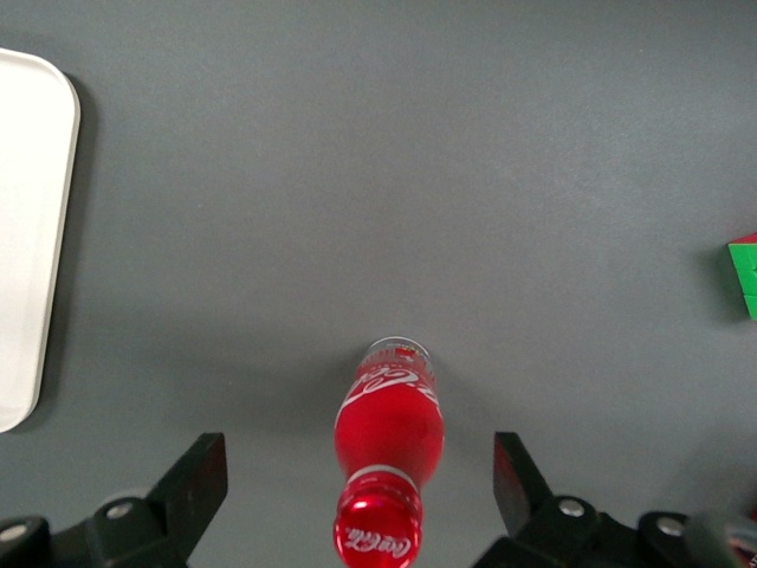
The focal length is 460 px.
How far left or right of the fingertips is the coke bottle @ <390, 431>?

right: 12 millimetres

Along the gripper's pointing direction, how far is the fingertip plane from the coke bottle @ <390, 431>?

30 millimetres

